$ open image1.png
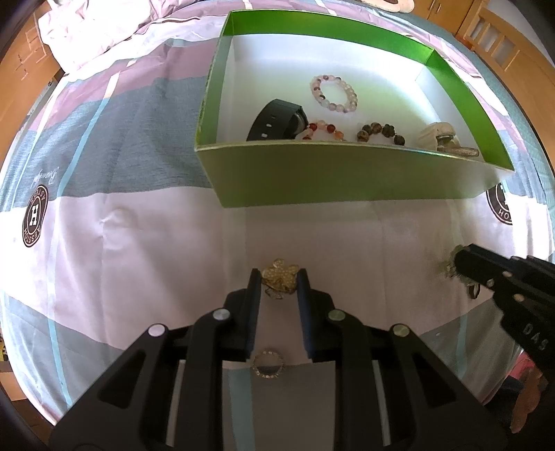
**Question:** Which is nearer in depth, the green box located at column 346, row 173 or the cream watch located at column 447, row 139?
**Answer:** the green box

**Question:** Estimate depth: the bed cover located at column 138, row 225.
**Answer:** 141 mm

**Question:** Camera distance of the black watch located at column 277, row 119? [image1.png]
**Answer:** 114 mm

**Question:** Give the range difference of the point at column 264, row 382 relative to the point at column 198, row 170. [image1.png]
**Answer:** -44 mm

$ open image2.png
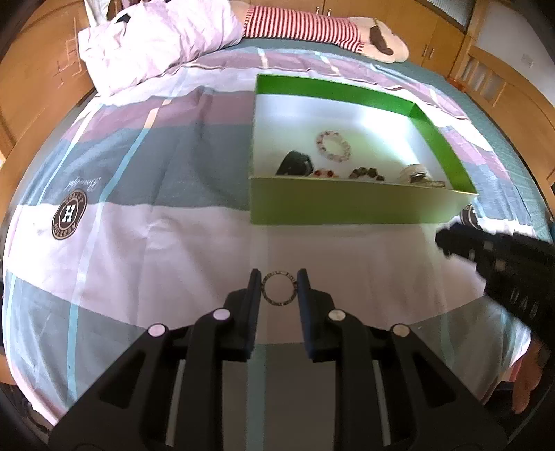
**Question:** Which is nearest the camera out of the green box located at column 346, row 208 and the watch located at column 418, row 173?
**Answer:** the green box

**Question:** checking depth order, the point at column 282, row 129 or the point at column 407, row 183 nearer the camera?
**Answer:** the point at column 407, row 183

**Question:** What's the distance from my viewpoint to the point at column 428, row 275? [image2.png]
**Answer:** 197 mm

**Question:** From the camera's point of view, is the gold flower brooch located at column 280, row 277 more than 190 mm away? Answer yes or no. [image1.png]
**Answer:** no

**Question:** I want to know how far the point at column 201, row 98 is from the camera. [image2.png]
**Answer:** 331 mm

